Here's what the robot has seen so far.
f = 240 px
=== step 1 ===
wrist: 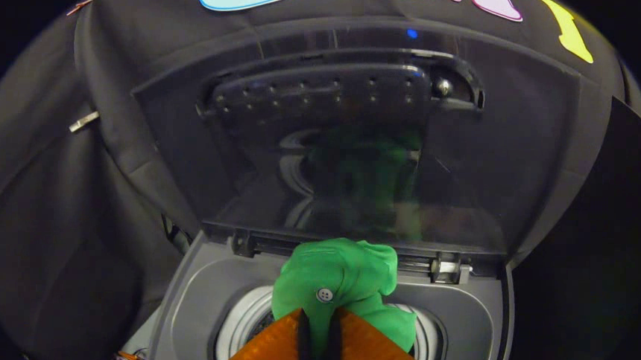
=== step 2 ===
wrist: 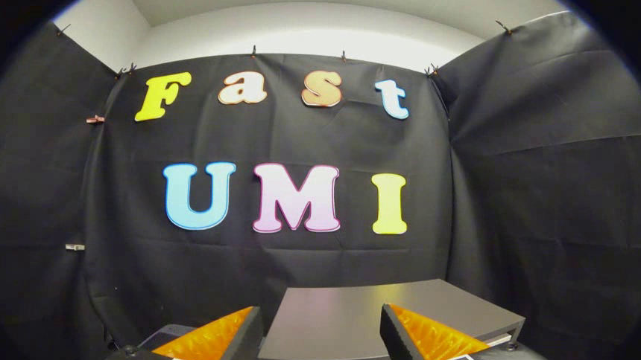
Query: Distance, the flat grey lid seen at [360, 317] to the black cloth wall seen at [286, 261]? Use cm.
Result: 54.0 cm
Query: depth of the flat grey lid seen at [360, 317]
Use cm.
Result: 33.4 cm
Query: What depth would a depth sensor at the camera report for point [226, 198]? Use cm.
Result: 86.1 cm
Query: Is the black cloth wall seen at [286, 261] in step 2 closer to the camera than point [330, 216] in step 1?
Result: No
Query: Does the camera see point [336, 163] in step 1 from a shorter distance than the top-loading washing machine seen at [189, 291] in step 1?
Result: Yes
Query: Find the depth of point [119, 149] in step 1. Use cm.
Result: 61.0 cm
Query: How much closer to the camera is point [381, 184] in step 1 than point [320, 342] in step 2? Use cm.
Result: 8.8 cm
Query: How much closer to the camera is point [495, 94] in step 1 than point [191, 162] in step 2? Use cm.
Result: 77.0 cm
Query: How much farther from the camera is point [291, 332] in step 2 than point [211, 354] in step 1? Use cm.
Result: 8.0 cm
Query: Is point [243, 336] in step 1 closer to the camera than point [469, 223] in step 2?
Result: Yes
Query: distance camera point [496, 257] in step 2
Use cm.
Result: 71.1 cm
